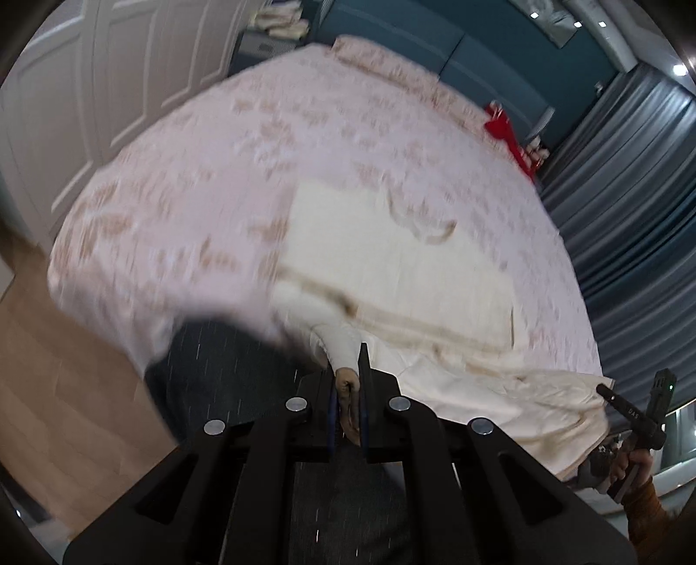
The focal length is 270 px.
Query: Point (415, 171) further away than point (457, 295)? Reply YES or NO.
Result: YES
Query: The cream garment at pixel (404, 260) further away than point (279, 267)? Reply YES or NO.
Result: YES
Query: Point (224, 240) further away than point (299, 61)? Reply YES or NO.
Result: NO
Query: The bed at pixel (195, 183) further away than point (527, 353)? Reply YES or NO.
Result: NO
